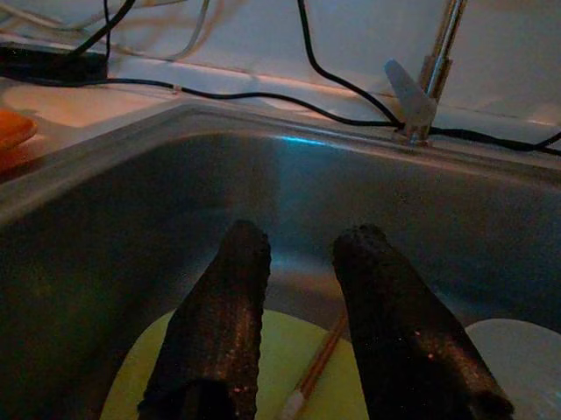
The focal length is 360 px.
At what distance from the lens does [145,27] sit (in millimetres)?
449

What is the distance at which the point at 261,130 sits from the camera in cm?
36.9

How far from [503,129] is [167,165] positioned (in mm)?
378

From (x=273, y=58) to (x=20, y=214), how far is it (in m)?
0.340

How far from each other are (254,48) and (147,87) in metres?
0.143

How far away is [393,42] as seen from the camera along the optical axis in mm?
393

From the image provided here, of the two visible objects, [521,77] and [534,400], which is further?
[521,77]

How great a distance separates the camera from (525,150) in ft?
1.305

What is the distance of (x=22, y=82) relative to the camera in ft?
1.330

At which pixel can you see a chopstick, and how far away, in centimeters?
(320, 359), 30.4 centimeters

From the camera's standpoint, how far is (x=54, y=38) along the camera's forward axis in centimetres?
46.8

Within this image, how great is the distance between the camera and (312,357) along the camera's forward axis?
1.011ft

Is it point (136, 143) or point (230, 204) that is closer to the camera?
point (136, 143)

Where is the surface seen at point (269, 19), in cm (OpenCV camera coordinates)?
(-1.0, -22.4, 41.7)

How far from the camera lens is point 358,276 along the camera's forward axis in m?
0.084

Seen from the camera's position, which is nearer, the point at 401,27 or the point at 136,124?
the point at 136,124

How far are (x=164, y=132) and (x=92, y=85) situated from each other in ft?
0.600

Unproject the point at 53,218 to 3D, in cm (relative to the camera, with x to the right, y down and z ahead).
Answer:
(-12.9, 0.7, 20.2)
